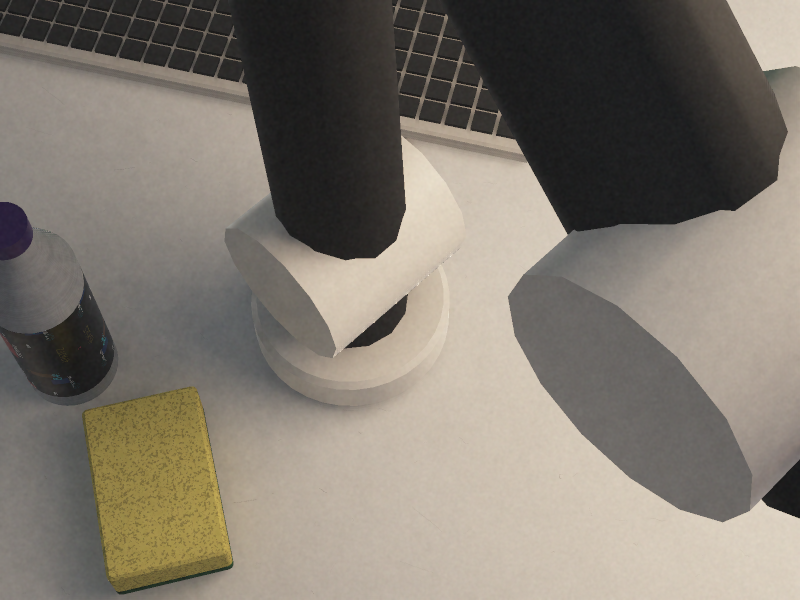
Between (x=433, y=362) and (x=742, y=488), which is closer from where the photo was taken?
(x=742, y=488)

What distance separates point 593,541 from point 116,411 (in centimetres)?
31.3

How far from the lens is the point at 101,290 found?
96.5 centimetres

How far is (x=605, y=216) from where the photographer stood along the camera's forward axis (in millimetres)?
420

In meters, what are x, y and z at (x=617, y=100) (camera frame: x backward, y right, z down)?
(-0.404, 0.063, -0.058)

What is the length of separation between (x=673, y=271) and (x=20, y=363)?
1.898 ft

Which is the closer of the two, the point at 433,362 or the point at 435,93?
the point at 433,362

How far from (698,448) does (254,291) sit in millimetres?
499

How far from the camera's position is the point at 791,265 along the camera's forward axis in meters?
0.402

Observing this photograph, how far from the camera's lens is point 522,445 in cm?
91.3

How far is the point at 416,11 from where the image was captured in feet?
3.444

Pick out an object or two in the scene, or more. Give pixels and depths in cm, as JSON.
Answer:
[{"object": "sponge", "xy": [156, 491], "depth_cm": 86.3}]

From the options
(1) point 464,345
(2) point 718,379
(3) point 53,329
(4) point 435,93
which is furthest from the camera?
(4) point 435,93

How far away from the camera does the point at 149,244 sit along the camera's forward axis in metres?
0.981

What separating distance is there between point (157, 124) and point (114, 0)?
0.111 m

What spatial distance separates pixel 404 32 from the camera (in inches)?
40.99

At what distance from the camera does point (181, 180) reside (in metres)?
1.004

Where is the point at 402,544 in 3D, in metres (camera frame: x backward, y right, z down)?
(-0.883, 0.002, 0.154)
